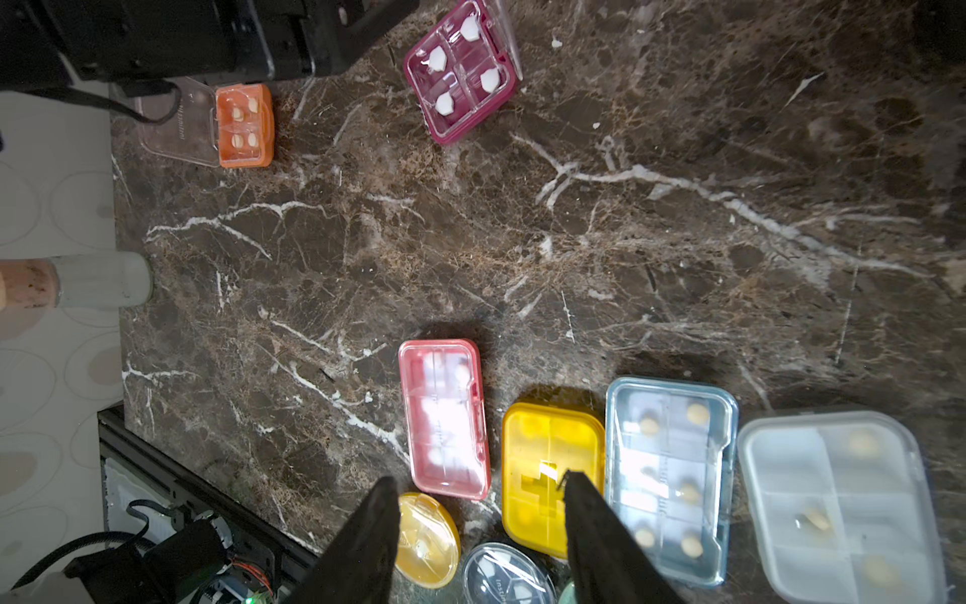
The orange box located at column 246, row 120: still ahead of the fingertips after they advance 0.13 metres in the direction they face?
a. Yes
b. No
a.
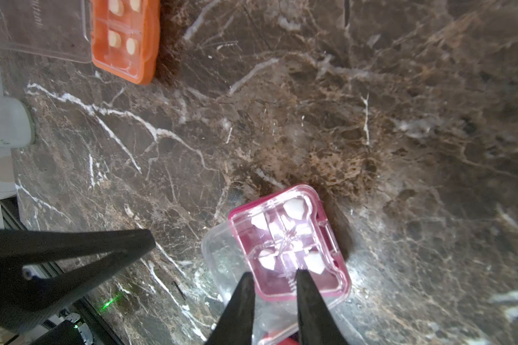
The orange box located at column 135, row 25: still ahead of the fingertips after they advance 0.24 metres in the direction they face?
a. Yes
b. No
b.
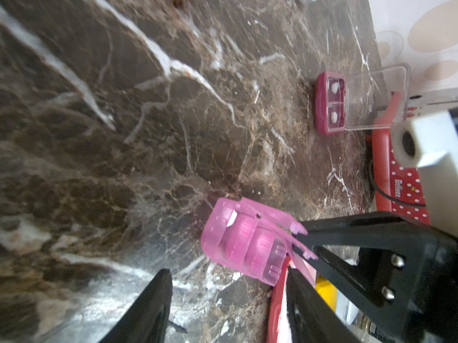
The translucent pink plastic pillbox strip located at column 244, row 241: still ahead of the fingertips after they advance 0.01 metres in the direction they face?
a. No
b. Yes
b.
